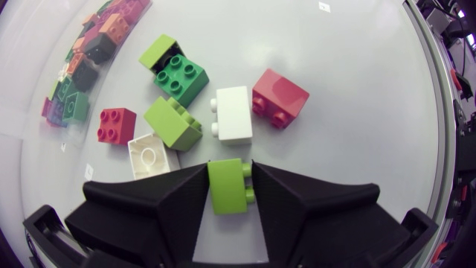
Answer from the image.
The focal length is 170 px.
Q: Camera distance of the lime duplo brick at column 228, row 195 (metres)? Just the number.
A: 0.085
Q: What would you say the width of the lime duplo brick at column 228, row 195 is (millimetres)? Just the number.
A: 20
